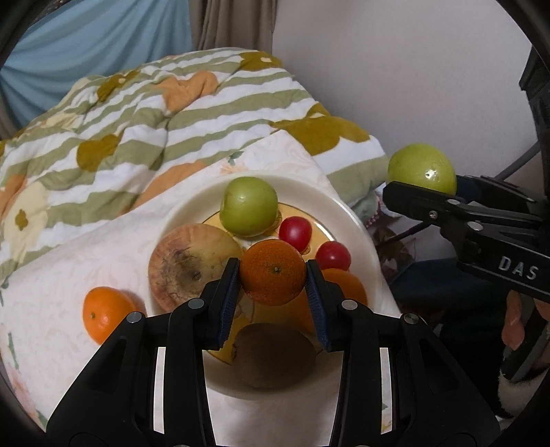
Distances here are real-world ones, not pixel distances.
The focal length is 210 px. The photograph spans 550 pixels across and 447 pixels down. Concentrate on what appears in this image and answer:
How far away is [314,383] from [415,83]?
0.69 metres

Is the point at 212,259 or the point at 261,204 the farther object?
the point at 261,204

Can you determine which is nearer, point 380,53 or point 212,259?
point 212,259

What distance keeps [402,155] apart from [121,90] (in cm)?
94.4

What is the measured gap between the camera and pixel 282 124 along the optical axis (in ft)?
1.75

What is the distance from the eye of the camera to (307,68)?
0.80 m

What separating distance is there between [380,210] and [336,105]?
459 millimetres

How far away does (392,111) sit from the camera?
0.54 m

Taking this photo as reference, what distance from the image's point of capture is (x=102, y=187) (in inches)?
13.50

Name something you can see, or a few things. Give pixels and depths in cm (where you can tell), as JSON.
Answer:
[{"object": "green apple", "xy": [248, 206], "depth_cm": 16.4}, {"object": "kiwi", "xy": [272, 354], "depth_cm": 11.9}, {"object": "mandarin", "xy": [272, 277], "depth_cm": 9.7}, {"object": "blemished reddish apple", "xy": [187, 261], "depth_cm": 12.2}, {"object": "white plate", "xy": [351, 220], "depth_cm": 19.0}, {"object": "floral cloth", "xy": [62, 275]}]

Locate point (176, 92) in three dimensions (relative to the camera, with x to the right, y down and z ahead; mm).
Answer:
(-309, -378, 549)

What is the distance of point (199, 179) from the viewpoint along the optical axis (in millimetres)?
243

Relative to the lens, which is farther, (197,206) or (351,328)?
(197,206)

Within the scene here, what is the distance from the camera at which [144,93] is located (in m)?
0.54

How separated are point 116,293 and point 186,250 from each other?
91mm

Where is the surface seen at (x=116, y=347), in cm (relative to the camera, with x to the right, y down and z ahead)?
(-5.3, 4.6, 4.5)

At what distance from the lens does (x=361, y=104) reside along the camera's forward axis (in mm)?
646

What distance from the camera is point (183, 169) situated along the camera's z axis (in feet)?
1.35
